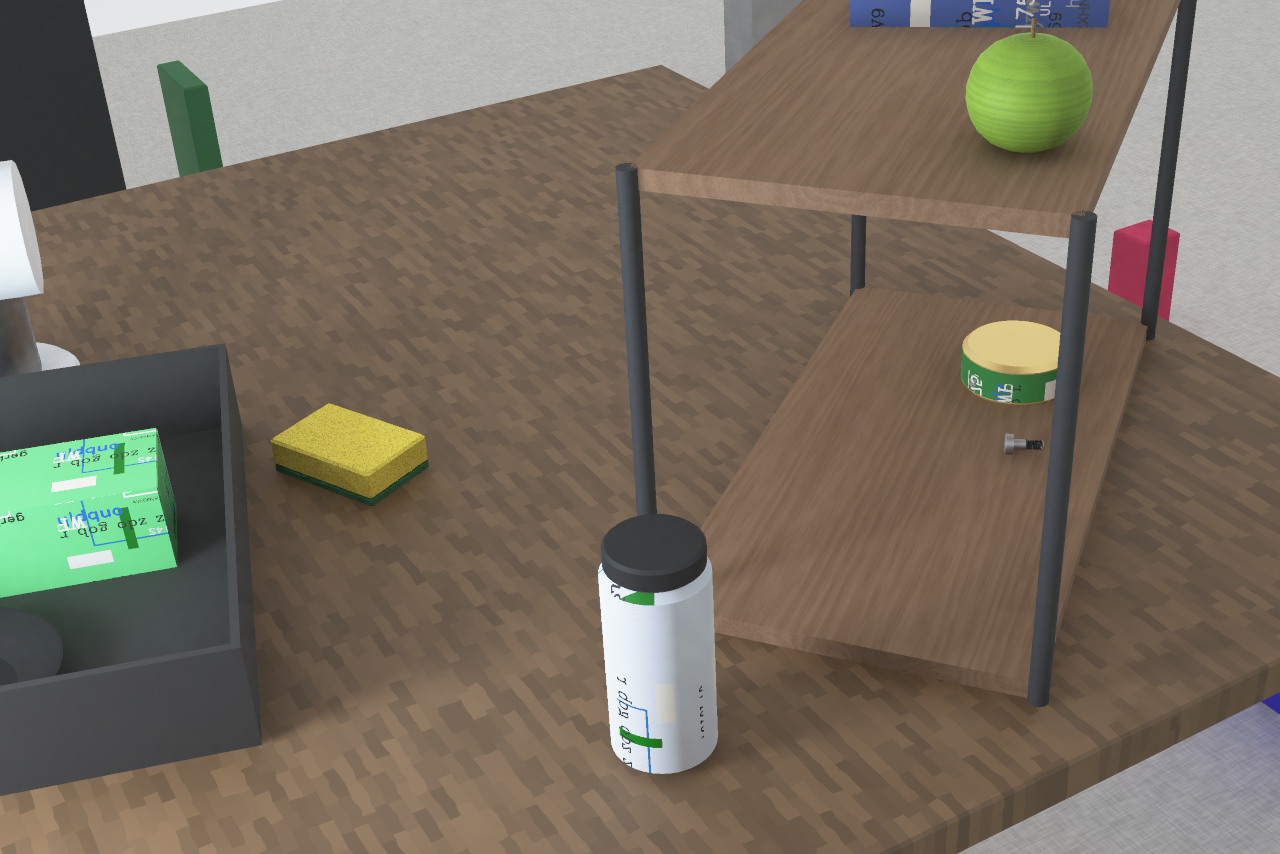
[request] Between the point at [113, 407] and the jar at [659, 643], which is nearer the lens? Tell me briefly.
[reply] That's the jar at [659, 643].
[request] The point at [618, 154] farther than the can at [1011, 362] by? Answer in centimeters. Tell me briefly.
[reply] It's 54.6 centimeters deeper.
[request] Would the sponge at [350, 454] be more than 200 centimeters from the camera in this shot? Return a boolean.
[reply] false
